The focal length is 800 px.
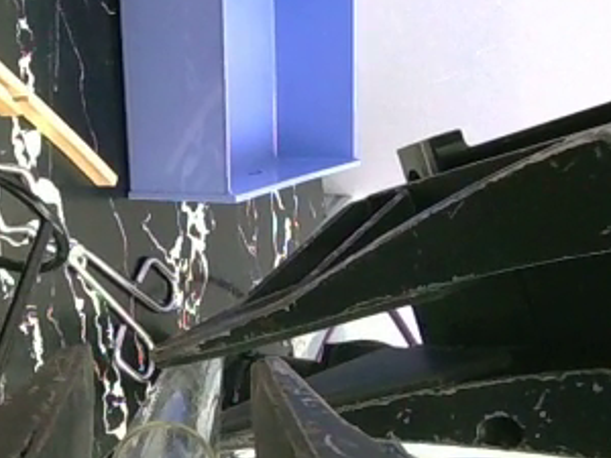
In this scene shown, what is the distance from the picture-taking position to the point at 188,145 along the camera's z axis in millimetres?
465

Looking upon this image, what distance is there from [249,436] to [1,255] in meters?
0.240

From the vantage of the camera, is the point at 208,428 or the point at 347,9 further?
the point at 347,9

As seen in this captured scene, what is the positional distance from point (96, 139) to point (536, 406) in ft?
1.131

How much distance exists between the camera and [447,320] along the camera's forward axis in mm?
216

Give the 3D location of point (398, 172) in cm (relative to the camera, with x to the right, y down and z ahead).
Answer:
(9.3, -5.8, 84.7)

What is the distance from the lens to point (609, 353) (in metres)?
0.175

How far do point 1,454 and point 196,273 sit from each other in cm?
48.8

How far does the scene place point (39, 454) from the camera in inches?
3.42

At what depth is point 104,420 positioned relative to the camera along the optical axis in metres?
0.470

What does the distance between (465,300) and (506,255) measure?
4.6 centimetres

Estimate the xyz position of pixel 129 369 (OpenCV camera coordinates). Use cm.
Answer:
(-11.1, 8.8, 48.7)

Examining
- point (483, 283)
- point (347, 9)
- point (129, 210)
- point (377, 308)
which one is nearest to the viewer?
point (377, 308)

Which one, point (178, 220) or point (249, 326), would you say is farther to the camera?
point (178, 220)

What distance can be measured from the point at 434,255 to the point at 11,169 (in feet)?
0.895

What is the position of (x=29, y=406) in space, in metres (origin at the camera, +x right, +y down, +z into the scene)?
(-0.038, 0.024, 0.104)

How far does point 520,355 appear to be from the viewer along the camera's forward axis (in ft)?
0.615

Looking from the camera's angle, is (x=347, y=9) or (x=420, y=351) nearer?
(x=420, y=351)

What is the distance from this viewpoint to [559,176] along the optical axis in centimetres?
15.5

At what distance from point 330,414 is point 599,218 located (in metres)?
0.069

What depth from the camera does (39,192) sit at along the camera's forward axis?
40.9 centimetres

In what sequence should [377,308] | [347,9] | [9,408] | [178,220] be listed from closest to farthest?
1. [9,408]
2. [377,308]
3. [178,220]
4. [347,9]

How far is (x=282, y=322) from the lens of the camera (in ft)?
0.610
